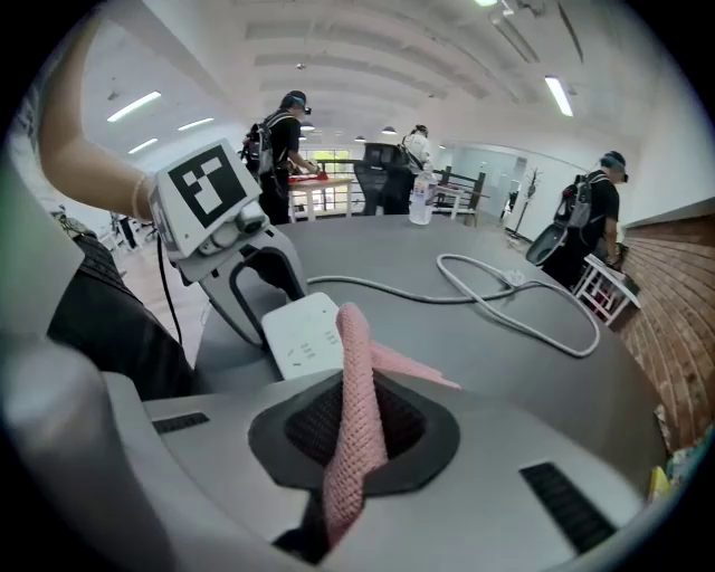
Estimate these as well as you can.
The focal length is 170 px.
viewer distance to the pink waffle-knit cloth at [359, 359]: 3.7 in
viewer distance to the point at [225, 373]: 5.5 in
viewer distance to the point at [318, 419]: 2.4 in
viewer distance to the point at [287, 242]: 7.9 in
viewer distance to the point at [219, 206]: 4.3 in
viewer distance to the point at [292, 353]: 5.6 in
